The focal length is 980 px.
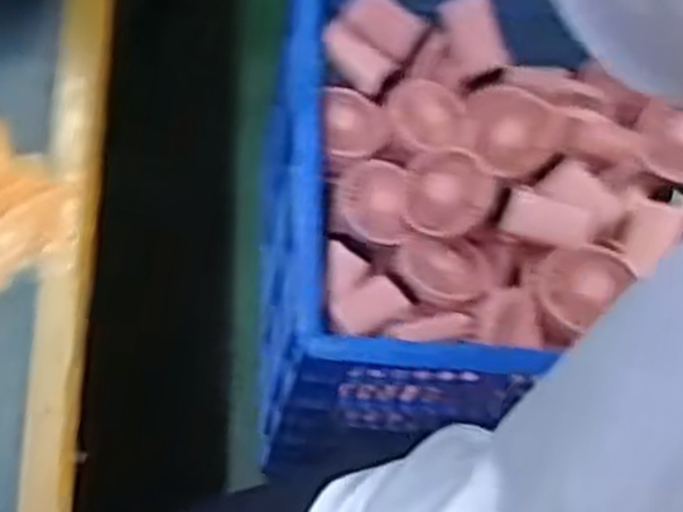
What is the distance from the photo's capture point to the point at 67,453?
38.3 centimetres

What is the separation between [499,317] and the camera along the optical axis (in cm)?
95.9

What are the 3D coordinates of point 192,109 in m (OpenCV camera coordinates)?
(-0.171, -0.167, 1.119)

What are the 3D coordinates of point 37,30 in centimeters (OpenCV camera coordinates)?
(-15.0, -11.2, 47.5)

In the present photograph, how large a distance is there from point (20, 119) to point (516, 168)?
0.68 m

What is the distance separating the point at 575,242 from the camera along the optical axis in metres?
0.92

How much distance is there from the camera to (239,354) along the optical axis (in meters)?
1.17

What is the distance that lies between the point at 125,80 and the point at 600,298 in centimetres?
54.5

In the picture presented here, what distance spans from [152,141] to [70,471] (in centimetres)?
77.3

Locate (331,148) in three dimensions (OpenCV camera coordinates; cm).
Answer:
(-1.4, -10.6, 99.9)

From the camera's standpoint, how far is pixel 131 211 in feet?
3.68

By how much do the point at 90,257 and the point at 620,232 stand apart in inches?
25.45

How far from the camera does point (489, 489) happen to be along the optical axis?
45.4 centimetres

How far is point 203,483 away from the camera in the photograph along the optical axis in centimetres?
110.4

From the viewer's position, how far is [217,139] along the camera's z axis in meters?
1.14

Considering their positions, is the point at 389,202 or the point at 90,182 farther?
the point at 389,202

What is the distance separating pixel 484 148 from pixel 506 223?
122 millimetres

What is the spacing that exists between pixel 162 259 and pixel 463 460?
68.4 cm

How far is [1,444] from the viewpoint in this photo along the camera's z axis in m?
0.38
